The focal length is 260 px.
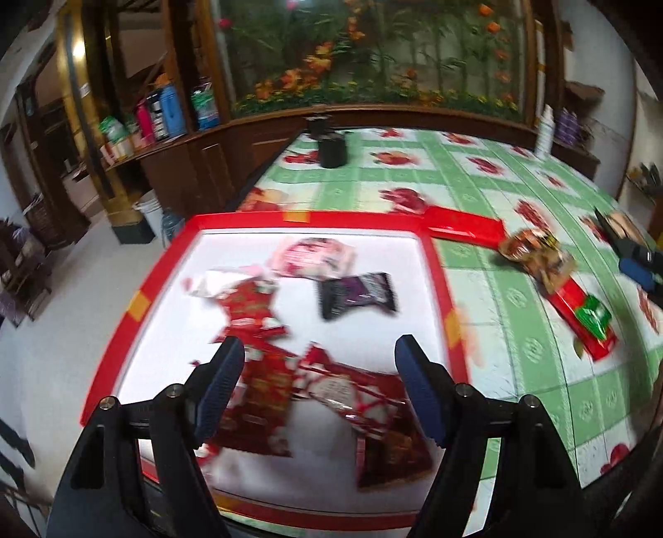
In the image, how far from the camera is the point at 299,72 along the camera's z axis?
1.035m

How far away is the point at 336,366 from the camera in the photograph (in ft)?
0.503

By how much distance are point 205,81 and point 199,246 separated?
143.6cm

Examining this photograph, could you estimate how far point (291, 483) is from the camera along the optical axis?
0.359 ft

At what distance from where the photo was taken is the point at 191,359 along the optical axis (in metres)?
0.173

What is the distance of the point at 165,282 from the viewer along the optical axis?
22.6cm

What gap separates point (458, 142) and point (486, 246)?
1.521ft

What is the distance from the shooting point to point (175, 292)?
225 mm

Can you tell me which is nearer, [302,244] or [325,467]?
[325,467]

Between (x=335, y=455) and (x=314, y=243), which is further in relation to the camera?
(x=314, y=243)

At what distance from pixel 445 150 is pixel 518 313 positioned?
0.450 m

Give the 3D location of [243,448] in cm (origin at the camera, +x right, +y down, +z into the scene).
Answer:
(-4.2, 9.8, 11.2)

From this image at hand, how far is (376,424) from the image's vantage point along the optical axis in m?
0.122

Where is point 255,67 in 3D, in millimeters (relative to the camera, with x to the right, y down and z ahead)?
(-349, -1119, 1039)

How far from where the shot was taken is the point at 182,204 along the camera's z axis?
1.440 metres

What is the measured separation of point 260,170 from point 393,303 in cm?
37.1

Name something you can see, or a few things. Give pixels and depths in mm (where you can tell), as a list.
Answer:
- brown packet (534, 257): 195 mm
- flat red lid (464, 228): 254 mm
- black cup (331, 151): 416 mm
- red-rimmed white tray (435, 265): 208 mm
- green packet (592, 315)
